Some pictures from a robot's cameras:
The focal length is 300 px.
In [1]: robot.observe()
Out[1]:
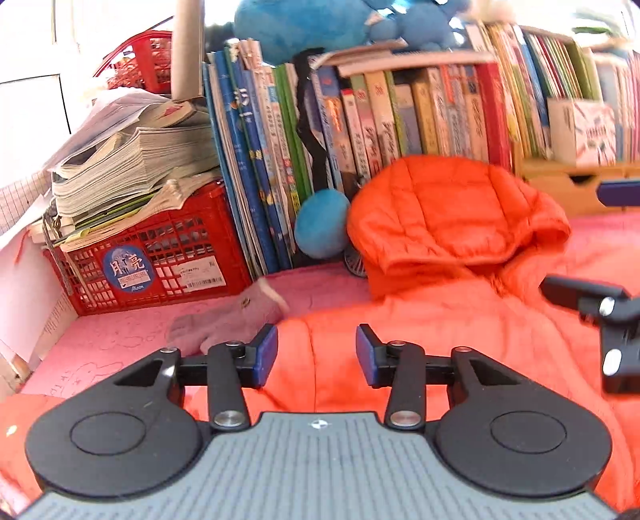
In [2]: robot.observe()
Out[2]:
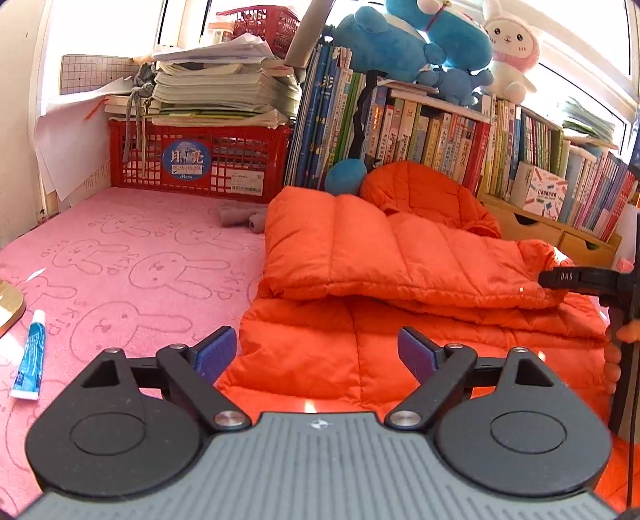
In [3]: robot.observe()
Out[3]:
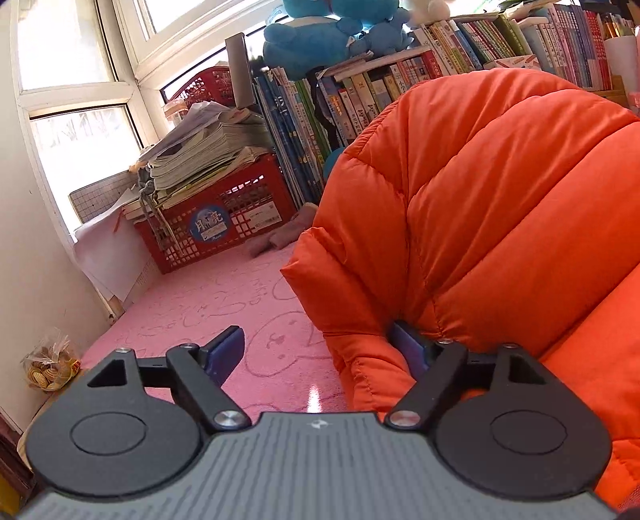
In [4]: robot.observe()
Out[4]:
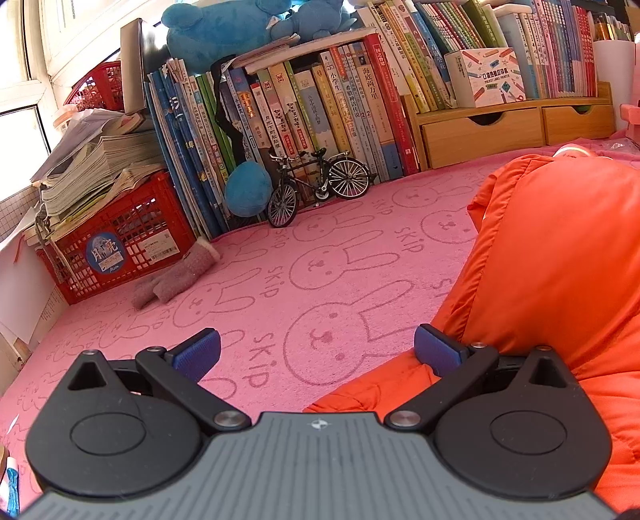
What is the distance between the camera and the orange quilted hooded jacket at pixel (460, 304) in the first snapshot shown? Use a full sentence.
The orange quilted hooded jacket at pixel (460, 304) in the first snapshot shown is at a depth of 20.7 centimeters.
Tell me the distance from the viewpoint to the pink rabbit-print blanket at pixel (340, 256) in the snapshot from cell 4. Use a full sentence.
The pink rabbit-print blanket at pixel (340, 256) in the snapshot from cell 4 lies at roughly 29.5 centimeters from the camera.
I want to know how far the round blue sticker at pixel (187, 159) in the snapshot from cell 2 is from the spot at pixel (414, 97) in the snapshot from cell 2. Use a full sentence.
The distance separating the round blue sticker at pixel (187, 159) in the snapshot from cell 2 and the spot at pixel (414, 97) in the snapshot from cell 2 is roughly 43.1 centimeters.
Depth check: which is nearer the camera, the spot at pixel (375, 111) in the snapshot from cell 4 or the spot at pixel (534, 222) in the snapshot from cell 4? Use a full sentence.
For the spot at pixel (375, 111) in the snapshot from cell 4 versus the spot at pixel (534, 222) in the snapshot from cell 4, closer to the camera is the spot at pixel (534, 222) in the snapshot from cell 4.
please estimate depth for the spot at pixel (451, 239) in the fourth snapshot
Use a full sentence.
From the lens, the spot at pixel (451, 239) in the fourth snapshot is about 26.0 centimeters away.
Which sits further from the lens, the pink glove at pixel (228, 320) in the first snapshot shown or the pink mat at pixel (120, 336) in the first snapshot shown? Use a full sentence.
From the camera's viewpoint, the farther of the pink mat at pixel (120, 336) in the first snapshot shown and the pink glove at pixel (228, 320) in the first snapshot shown is the pink mat.
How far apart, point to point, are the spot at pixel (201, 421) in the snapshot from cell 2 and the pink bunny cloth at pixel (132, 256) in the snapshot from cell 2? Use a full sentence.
The actual distance between the spot at pixel (201, 421) in the snapshot from cell 2 and the pink bunny cloth at pixel (132, 256) in the snapshot from cell 2 is close to 30.6 centimeters.
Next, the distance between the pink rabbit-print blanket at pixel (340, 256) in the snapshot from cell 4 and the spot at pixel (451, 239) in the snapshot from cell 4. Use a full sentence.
Measured point to point, the pink rabbit-print blanket at pixel (340, 256) in the snapshot from cell 4 and the spot at pixel (451, 239) in the snapshot from cell 4 are 10.9 centimeters apart.
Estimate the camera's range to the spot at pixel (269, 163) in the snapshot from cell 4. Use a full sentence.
Looking through the camera, the spot at pixel (269, 163) in the snapshot from cell 4 is about 43.6 centimeters away.
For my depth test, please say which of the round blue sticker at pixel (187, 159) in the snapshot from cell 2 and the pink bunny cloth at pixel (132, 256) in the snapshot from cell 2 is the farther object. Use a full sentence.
Depth comparison of the round blue sticker at pixel (187, 159) in the snapshot from cell 2 and the pink bunny cloth at pixel (132, 256) in the snapshot from cell 2: the farther is the round blue sticker.
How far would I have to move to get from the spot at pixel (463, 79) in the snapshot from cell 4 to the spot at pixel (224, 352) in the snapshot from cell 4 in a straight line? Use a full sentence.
Measured point to point, the spot at pixel (463, 79) in the snapshot from cell 4 and the spot at pixel (224, 352) in the snapshot from cell 4 are 48.5 centimeters apart.
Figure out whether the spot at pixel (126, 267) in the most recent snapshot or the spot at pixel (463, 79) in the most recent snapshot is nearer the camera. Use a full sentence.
Between the spot at pixel (126, 267) in the most recent snapshot and the spot at pixel (463, 79) in the most recent snapshot, the nearer to the camera turns out to be the spot at pixel (463, 79) in the most recent snapshot.
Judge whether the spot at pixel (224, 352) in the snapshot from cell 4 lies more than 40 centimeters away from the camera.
No
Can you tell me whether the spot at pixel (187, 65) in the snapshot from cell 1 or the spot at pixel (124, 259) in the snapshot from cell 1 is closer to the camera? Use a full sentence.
Out of the spot at pixel (187, 65) in the snapshot from cell 1 and the spot at pixel (124, 259) in the snapshot from cell 1, closest to the camera is the spot at pixel (187, 65) in the snapshot from cell 1.
